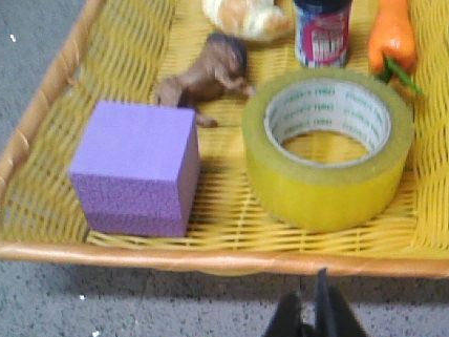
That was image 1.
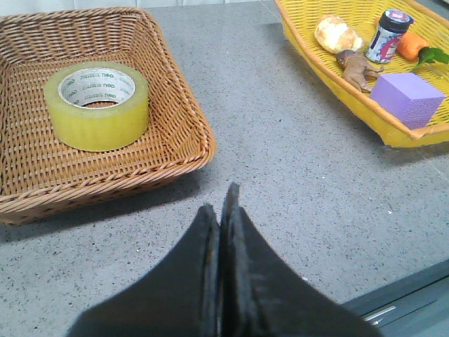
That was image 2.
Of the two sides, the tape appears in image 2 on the left.
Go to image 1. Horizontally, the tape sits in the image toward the right.
